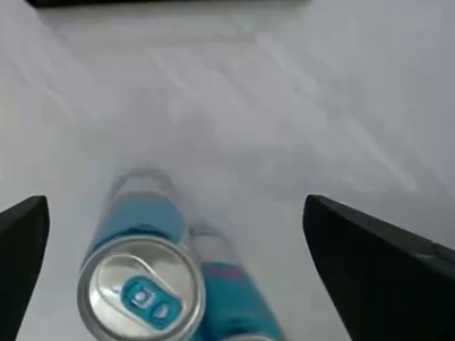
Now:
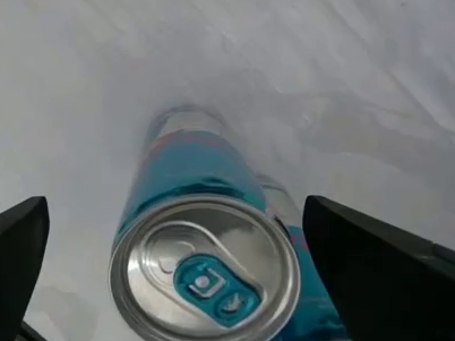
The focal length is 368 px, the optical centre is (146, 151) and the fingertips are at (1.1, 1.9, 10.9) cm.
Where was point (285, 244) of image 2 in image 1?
[195, 268]
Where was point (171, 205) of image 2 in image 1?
[118, 242]
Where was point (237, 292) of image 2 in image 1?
[164, 303]
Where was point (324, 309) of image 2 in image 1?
[233, 317]
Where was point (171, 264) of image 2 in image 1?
[118, 285]
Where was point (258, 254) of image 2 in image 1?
[177, 275]
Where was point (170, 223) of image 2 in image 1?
[117, 256]
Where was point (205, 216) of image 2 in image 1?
[140, 250]
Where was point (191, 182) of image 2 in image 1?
[131, 227]
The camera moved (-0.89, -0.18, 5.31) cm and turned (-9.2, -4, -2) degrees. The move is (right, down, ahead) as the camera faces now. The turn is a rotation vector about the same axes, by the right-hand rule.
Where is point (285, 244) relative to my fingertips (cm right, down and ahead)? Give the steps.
Same point in image 1: (195, 268)
Lens distortion: small
Corrected for the turn = (195, 268) rotated by (9.2, 4, 2) degrees = (216, 209)
Disparity in x = 216 - 285 = -69 px
Pixels from centre = 216 - 146 = 70 px
Depth = (focal length × move right - pixels from centre × move ahead) / disparity = (368 × (-0.89) - 70 × 5.31) / (-69) = (-327.52 - 371.7) / (-69) = -699.22 / (-69) = 10.1 cm
Right of the camera = (x - centre x) × depth / focal length = (285 - 146) × 10.1 / 368 = 3.8 cm
Down from the camera = (y - centre y) × depth / focal length = (244 - 151) × 10.1 / 368 = 2.6 cm
Offset = (right, down, depth) - fingertips = (3.8, 2.6, 10.1) - (1.1, 1.9, 10.9) = (2.7, 0.7, -0.8) cm
Would the fingertips close on that exact spot? maybe
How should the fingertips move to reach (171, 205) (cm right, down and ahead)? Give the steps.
Same point in image 1: (118, 242)
Lens distortion: small
Corrected for the turn = (118, 242) rotated by (9.2, 4, 2) degrees = (142, 180)
Disparity in x = 142 - 171 = -29 px
Pixels from centre = 142 - 146 = -4 px
Depth = (focal length × move right - pixels from centre × move ahead) / disparity = (368 × (-0.89) - (-4) × 5.31) / (-29) = (-327.52 - (-21.24)) / (-29) = -306.28 / (-29) = 10.6 cm
Right of the camera = (x - centre x) × depth / focal length = (171 - 146) × 10.6 / 368 = 0.7 cm
Down from the camera = (y - centre y) × depth / focal length = (205 - 151) × 10.6 / 368 = 1.6 cm
Offset = (right, down, depth) - fingertips = (0.7, 1.6, 10.6) - (1.1, 1.9, 10.9) = (-0.4, -0.3, -0.3) cm
Would the fingertips close on that exact spot? yes
